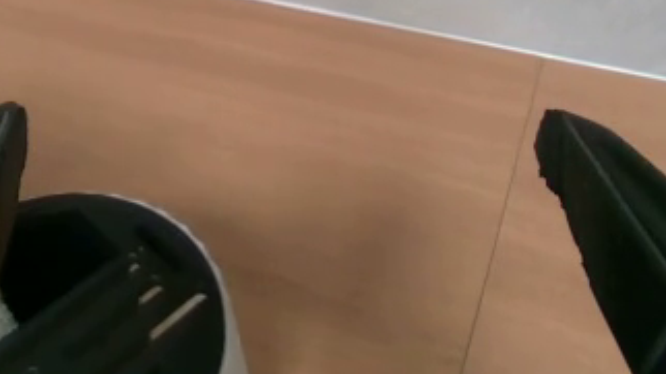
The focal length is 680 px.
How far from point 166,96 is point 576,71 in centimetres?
37.8

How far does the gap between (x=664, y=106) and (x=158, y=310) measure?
1.702 ft

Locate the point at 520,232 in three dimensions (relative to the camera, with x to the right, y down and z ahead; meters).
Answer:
(0.135, 0.033, 0.525)

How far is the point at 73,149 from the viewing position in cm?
57.9

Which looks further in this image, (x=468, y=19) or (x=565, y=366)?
(x=468, y=19)

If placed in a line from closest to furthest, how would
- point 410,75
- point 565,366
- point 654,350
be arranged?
point 654,350 → point 565,366 → point 410,75

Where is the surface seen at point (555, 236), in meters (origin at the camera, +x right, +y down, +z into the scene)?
(0.159, 0.035, 0.523)

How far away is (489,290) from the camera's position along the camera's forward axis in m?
0.491

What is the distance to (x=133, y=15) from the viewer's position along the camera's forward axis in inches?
28.62

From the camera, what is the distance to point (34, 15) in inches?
28.77

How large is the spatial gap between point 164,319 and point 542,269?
324 mm

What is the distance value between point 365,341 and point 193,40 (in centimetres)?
38.4

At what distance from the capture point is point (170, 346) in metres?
0.253

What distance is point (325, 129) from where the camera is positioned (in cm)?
60.0

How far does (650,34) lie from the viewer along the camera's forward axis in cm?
60.5

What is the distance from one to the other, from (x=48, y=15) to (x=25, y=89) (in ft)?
0.453

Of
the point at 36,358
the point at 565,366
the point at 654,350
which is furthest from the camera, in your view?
the point at 565,366

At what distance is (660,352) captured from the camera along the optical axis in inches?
3.99

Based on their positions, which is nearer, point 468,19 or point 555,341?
point 555,341

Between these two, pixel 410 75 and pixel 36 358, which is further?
pixel 410 75

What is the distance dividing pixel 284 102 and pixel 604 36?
28.6 cm

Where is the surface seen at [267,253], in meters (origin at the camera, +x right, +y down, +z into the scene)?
(-0.050, 0.049, 0.508)

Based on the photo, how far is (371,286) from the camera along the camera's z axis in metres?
0.491
